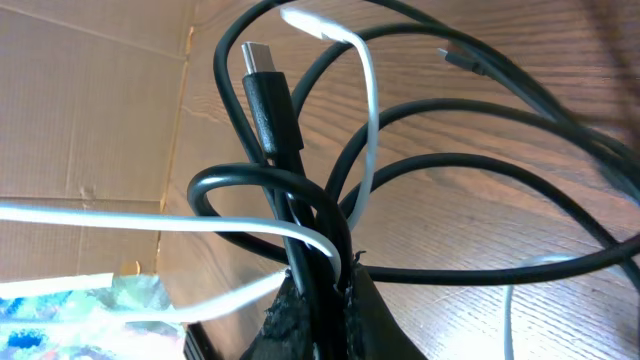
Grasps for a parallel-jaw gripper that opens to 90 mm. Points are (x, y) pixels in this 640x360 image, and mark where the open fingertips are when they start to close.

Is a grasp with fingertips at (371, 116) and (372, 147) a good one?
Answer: No

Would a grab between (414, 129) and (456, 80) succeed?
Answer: Yes

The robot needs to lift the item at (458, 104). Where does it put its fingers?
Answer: [[430, 145], [529, 29]]

